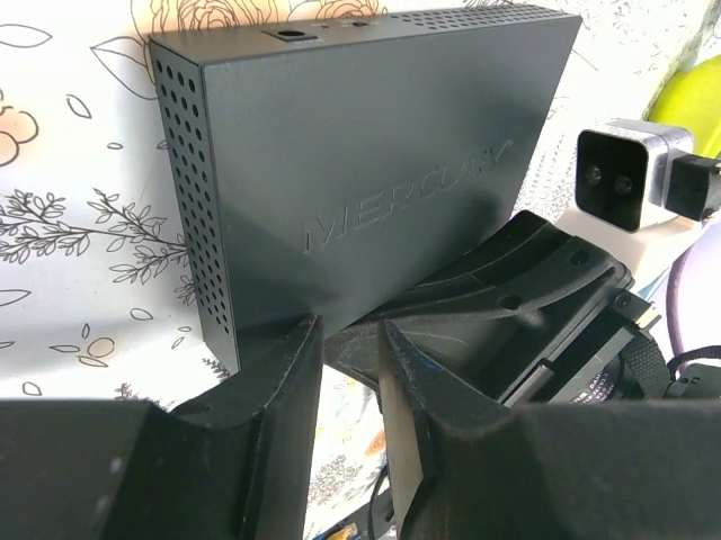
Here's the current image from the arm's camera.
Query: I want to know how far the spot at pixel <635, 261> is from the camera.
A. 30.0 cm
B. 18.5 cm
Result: B
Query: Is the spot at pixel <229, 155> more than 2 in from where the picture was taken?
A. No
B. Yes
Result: B
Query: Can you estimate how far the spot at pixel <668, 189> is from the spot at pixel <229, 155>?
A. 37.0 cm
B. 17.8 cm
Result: B
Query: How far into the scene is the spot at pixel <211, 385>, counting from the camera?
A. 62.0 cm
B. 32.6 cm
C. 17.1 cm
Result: C
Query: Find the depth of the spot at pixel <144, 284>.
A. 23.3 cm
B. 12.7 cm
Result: B
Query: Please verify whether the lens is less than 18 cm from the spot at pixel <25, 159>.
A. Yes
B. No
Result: A
